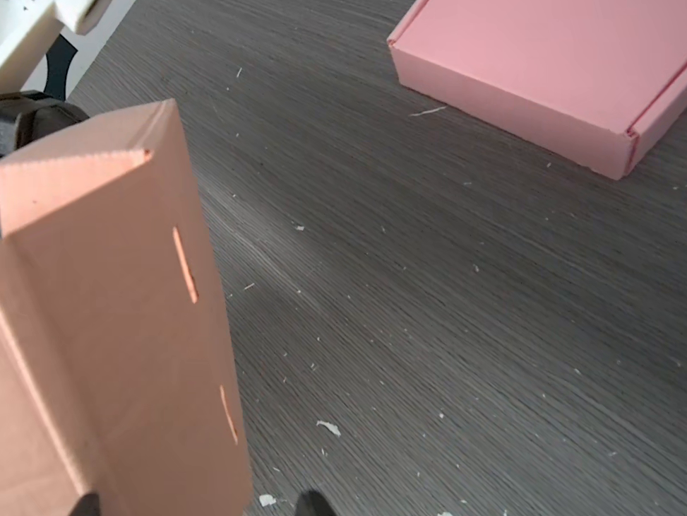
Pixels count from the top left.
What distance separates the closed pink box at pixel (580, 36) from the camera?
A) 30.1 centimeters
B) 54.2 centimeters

A

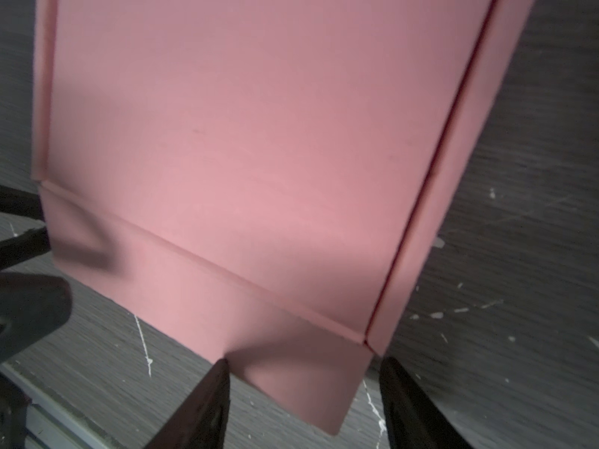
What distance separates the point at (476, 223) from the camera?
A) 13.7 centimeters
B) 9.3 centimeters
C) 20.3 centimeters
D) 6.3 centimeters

B

